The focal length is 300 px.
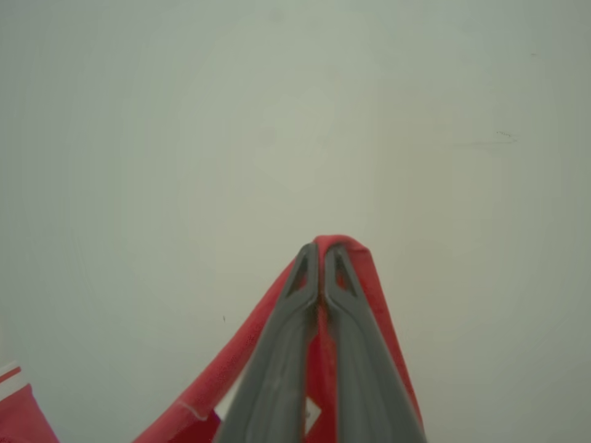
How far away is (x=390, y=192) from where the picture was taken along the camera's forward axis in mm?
440

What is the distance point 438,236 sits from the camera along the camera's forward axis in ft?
1.385

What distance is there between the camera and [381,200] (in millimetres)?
442

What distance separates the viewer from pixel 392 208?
439mm

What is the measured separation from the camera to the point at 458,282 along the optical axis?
41.6cm

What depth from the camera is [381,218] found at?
0.444 m

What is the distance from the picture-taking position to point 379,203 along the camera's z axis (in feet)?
1.453
